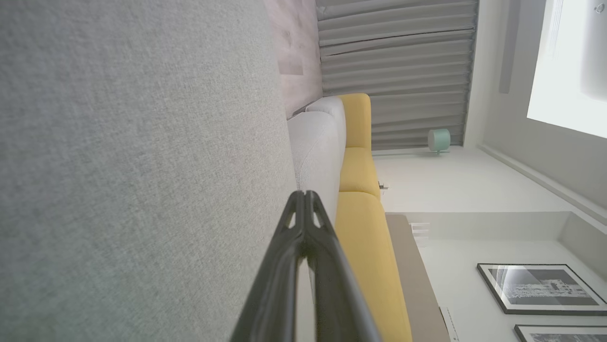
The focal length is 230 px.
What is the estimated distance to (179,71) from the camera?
0.15m

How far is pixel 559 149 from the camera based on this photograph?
6.781ft

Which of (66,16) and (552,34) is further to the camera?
(552,34)

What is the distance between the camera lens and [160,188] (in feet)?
0.42

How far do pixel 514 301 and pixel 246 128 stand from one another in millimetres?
1932

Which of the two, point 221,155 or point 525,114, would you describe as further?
point 525,114

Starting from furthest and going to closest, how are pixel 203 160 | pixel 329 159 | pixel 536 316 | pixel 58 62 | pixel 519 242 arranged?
pixel 519 242, pixel 536 316, pixel 329 159, pixel 203 160, pixel 58 62

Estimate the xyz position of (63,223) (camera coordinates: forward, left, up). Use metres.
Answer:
(0.086, 0.094, -0.017)

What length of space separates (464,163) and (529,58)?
129.8cm

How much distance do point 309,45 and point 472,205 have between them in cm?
225.7

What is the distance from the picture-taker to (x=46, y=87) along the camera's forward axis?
0.08 metres

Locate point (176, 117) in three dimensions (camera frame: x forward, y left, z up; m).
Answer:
(0.142, 0.078, 0.039)

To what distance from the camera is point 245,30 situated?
250 mm

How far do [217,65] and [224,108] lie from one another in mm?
35

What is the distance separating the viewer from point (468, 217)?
1880 mm

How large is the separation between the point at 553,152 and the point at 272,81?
10.116 ft

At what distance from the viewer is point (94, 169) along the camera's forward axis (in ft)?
0.32

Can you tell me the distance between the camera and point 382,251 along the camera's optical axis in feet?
3.78

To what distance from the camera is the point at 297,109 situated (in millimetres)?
1932

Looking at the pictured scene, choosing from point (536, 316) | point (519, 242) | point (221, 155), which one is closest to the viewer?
point (221, 155)

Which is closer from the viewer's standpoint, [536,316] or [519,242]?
[536,316]

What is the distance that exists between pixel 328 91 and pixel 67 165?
3.68 m

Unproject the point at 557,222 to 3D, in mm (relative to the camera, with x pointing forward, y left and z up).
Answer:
(1755, -2059, -333)
